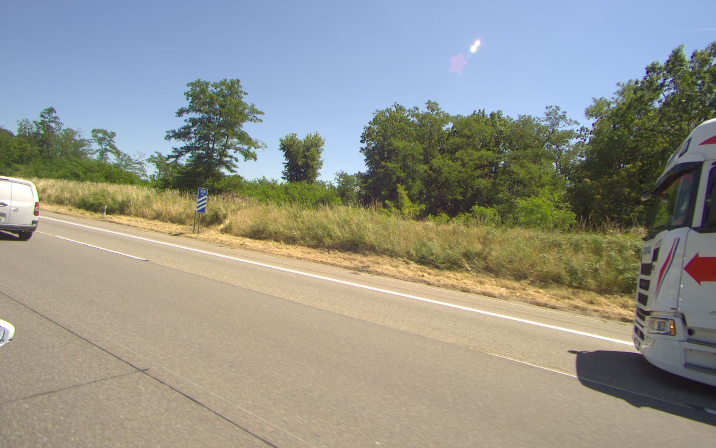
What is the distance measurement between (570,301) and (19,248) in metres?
16.5

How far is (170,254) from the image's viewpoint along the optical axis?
13.1m

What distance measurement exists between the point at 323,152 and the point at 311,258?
61789mm

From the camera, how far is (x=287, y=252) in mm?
18466

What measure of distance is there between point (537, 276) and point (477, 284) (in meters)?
2.35

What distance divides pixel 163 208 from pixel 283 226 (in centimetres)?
1264

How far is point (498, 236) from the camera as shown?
1634cm

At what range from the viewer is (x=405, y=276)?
14919mm

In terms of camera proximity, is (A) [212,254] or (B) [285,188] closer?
(A) [212,254]

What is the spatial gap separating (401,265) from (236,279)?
8.39 metres

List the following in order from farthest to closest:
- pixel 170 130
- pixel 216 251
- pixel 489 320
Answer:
pixel 170 130 > pixel 216 251 > pixel 489 320

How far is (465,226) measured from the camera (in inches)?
710

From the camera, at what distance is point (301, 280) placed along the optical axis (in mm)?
10918

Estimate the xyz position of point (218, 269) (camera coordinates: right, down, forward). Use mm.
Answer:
(-4165, 1011, 10854)

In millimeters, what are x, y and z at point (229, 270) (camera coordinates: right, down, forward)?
(-3885, 1044, 10954)

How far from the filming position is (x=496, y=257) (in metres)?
15.0

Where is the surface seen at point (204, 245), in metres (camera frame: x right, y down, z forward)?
(-8.18, 0.57, 19.47)

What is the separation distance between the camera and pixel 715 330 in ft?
15.8

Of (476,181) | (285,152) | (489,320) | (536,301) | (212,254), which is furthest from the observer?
(285,152)

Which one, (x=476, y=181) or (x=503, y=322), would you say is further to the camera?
(x=476, y=181)

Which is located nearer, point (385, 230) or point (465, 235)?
point (465, 235)

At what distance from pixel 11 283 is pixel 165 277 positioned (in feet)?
9.01

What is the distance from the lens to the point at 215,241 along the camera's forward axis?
827 inches
